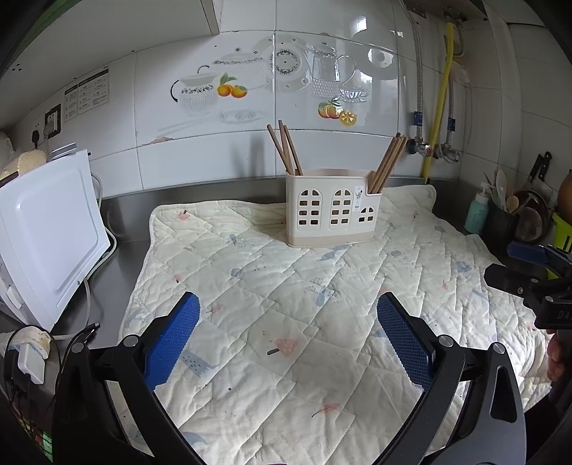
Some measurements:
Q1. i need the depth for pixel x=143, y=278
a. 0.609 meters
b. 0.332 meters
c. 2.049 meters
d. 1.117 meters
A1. b

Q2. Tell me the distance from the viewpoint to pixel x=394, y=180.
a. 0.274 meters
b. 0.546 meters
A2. b

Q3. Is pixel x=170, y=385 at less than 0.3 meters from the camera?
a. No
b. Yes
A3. b

